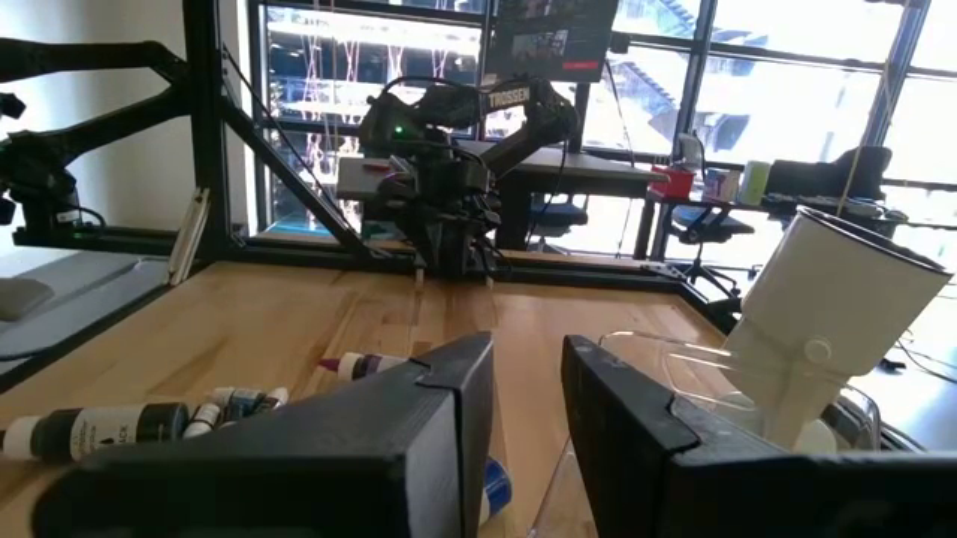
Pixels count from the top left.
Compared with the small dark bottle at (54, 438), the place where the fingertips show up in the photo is higher.
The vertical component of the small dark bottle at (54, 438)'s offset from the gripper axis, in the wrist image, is 6.1 inches down.
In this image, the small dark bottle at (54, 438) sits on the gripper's left.
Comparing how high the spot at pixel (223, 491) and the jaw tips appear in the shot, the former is lower.
